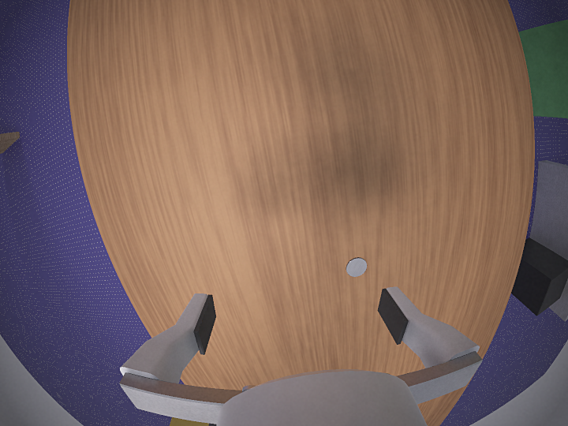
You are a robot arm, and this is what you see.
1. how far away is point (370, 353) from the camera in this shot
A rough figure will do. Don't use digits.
Twenty-six centimetres
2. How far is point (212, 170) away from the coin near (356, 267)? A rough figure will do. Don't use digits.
Fifteen centimetres
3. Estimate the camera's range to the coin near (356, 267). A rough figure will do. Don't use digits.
Twenty-two centimetres
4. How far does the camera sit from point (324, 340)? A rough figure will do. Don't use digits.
Twenty-five centimetres
